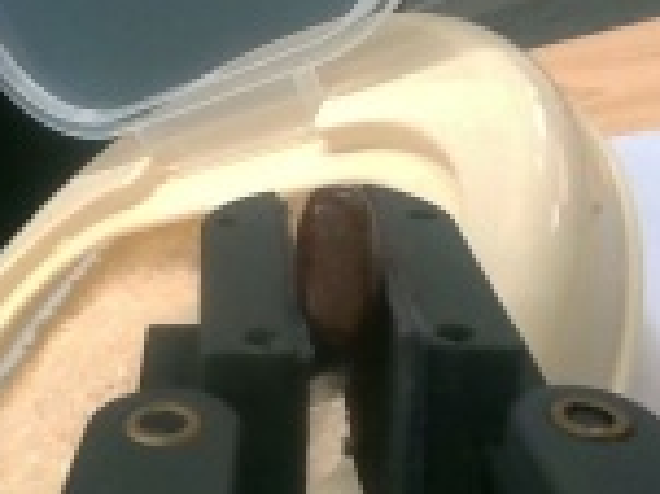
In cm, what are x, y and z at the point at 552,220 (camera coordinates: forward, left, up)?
(15.4, -3.5, 0.4)

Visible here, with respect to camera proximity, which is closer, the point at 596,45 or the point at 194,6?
the point at 194,6

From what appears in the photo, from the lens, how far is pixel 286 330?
84 millimetres

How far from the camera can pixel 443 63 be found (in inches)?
7.60

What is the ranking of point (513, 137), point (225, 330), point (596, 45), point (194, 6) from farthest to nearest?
point (596, 45), point (194, 6), point (513, 137), point (225, 330)

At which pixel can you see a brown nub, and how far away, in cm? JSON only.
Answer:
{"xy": [325, 247], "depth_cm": 9.6}

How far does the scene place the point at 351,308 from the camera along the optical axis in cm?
9.4

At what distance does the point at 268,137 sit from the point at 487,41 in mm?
56

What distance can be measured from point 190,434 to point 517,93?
12.2cm

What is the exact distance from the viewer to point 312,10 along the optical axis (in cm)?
20.9

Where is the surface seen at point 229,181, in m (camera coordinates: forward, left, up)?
(0.229, 0.025, 0.016)

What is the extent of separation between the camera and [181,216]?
0.788 ft

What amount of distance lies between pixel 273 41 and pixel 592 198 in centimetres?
9.2

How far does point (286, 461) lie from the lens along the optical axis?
0.269ft

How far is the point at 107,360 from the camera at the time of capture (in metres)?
0.239

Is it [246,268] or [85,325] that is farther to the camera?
[85,325]

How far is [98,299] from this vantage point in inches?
10.18

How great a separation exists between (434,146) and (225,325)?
10.4 cm
